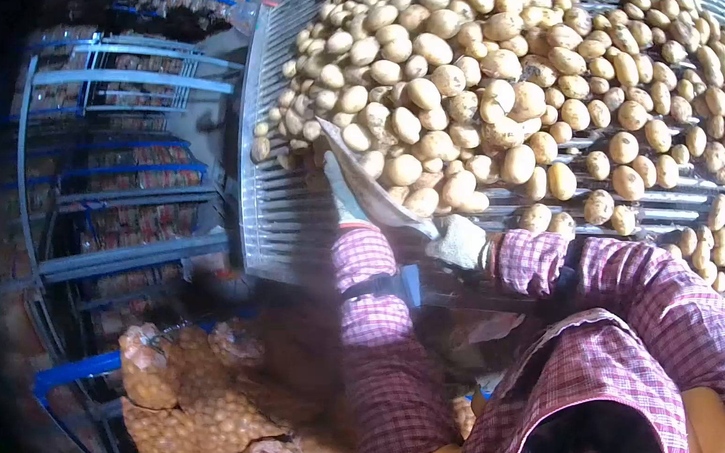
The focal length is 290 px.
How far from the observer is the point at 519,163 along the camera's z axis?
387 millimetres

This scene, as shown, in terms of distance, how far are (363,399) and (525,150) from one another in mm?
421

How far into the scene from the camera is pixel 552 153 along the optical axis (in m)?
0.380

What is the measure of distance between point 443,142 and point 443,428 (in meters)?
0.405

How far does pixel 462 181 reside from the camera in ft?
1.427

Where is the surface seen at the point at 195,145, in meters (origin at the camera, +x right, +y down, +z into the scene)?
(-1.921, -0.916, 2.759)

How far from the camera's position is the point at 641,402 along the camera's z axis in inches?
3.10

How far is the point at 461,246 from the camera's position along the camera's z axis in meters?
0.385

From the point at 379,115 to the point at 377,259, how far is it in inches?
9.28

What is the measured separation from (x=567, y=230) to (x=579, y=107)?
21.2 cm

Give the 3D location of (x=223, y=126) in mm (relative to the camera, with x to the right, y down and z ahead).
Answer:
(-1476, -1028, 2607)

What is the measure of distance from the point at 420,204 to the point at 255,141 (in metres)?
0.613

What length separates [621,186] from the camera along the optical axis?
0.304 metres

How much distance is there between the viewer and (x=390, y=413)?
0.833 ft

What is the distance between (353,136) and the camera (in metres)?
0.504

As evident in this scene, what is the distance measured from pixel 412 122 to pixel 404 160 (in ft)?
0.227

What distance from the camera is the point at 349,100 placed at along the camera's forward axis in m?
0.497

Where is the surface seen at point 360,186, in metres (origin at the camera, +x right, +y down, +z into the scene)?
(-0.004, -0.060, 0.432)
